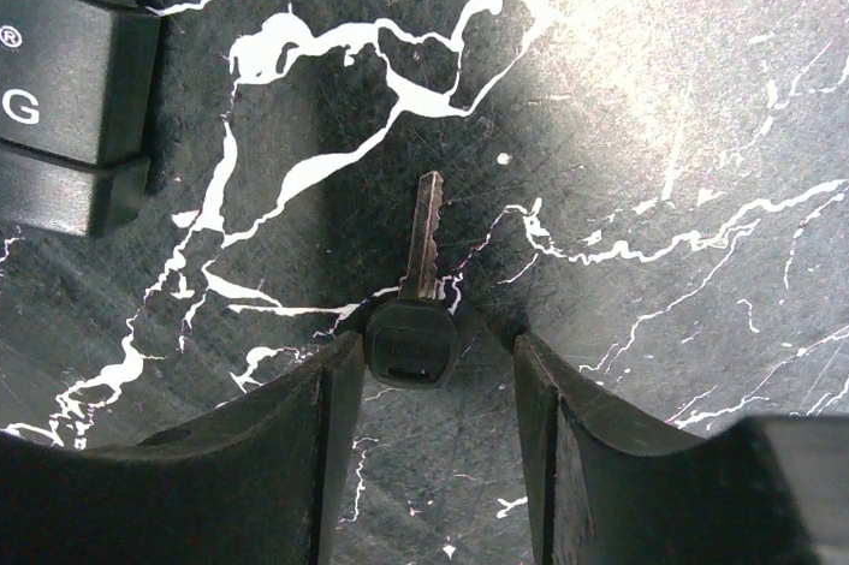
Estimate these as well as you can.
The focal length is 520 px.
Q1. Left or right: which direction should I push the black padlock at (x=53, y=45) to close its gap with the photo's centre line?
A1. right

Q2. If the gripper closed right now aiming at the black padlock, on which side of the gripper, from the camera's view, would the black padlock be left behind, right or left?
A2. left

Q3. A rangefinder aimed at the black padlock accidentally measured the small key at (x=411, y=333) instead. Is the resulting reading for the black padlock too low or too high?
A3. too high

